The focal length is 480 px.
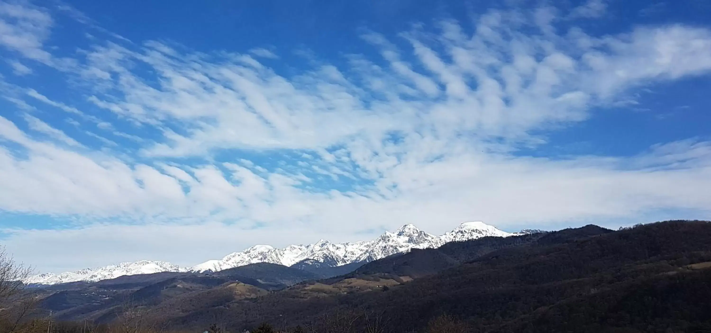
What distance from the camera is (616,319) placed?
79250 millimetres

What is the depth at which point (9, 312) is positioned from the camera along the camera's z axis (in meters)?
42.1

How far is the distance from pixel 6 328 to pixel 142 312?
15.8m

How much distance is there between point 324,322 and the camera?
6569cm

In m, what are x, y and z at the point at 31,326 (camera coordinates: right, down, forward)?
(-29.55, 14.58, 43.97)

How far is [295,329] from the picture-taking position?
46.1 m

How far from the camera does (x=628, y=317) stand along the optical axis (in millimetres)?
78750

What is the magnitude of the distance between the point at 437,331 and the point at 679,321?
36948 millimetres

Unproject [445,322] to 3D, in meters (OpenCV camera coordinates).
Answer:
(14.28, 24.73, 76.06)

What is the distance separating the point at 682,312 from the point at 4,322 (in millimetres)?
89733

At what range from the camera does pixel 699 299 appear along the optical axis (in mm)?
78562

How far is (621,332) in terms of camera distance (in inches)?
2842

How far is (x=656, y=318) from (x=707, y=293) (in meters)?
10.4

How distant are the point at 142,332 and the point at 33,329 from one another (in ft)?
52.7

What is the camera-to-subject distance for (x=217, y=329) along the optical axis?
66.0 metres

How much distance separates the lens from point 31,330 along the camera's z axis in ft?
141

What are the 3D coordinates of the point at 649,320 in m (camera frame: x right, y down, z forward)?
(46.67, 24.49, 76.38)
